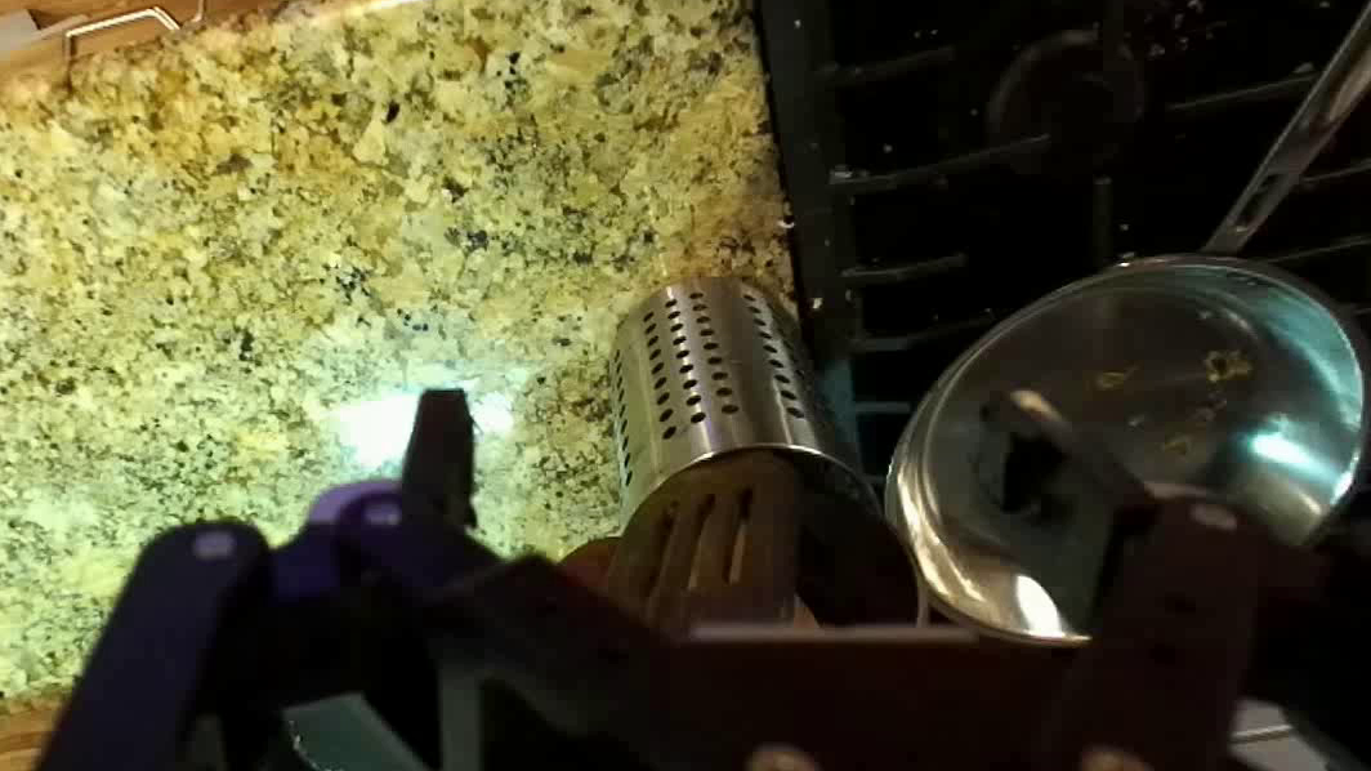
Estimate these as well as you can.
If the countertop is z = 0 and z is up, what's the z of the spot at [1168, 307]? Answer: 3.3 centimetres.
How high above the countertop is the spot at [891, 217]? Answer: 1.9 centimetres.
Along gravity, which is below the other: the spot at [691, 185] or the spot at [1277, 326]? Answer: The spot at [691, 185].
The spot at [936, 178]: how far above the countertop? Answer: 2.1 centimetres.
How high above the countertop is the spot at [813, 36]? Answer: 1.6 centimetres.
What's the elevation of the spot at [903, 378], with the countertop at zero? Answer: 2.0 centimetres.
